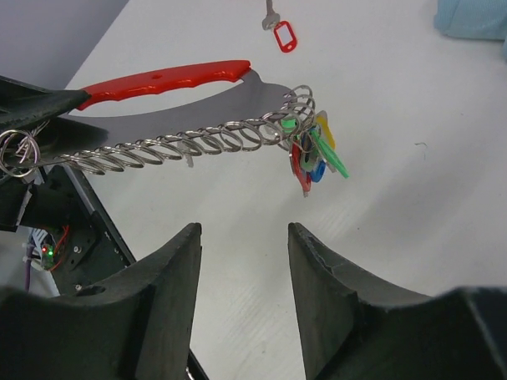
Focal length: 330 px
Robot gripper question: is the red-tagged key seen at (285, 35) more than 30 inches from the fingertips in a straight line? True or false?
false

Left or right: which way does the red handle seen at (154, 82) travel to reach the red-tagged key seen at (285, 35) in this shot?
right

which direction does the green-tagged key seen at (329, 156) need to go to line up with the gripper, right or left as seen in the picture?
left

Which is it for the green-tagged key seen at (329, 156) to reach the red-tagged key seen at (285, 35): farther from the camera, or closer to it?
farther

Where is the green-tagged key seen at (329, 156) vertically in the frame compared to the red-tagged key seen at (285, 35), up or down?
down

